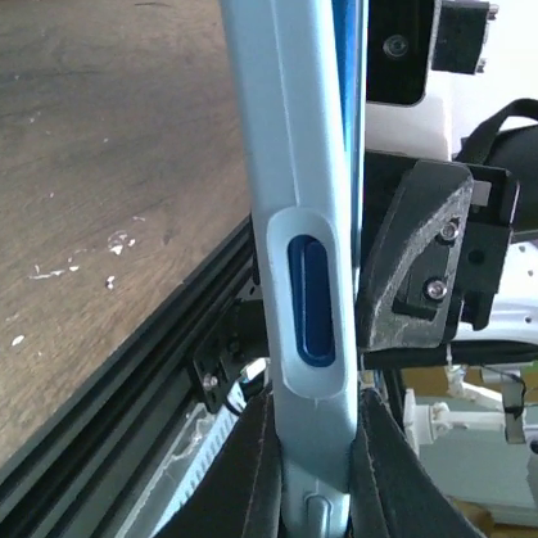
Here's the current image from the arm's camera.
### whats the distance gripper tips -> the light-blue phone case at (285, 118)
No need to be exact.
6 cm

